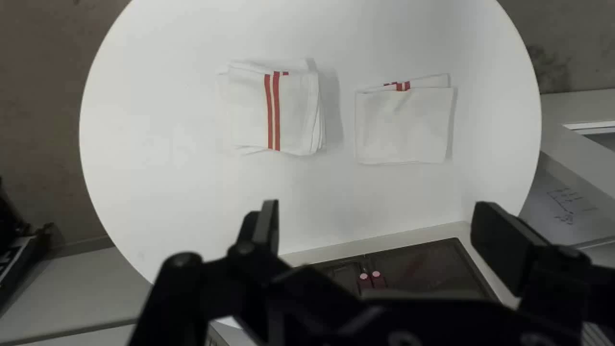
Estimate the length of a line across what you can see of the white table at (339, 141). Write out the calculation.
Real size ≈ 89.8 cm
Edge pixels: (79, 125), (538, 154)
Size in the image = sqrt((538 - 79)^2 + (154 - 125)^2) = 460 px
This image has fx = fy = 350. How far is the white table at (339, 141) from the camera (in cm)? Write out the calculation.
Depth = focal length * real size / size in the image = 350 * 89.8 / 460 = 68.3 cm
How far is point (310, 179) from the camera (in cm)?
72.3
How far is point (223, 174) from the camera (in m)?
0.715
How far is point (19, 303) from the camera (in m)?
1.395
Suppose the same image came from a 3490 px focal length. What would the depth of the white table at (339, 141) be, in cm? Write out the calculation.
Depth = focal length * real size / size in the image = 3490 * 89.8 / 460 = 681.3 cm
